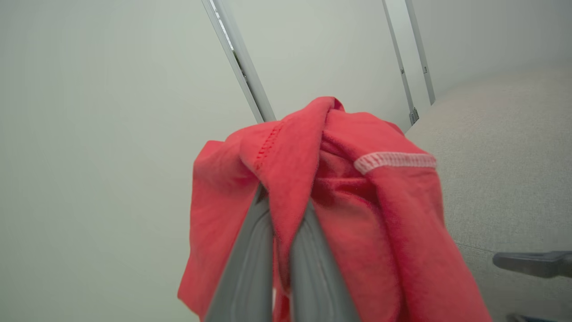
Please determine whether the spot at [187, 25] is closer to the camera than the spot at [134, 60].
no

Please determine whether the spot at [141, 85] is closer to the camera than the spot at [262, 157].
no

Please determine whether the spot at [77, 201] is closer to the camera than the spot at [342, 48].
yes

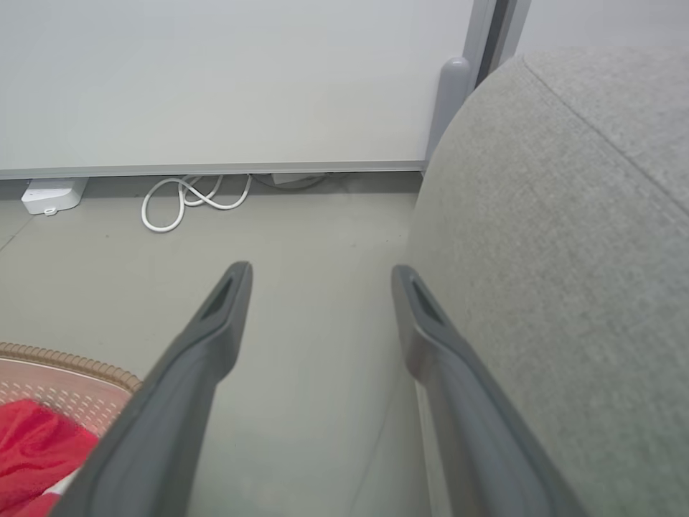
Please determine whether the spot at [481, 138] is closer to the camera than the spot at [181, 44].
yes

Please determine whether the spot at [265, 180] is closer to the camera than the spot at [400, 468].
no

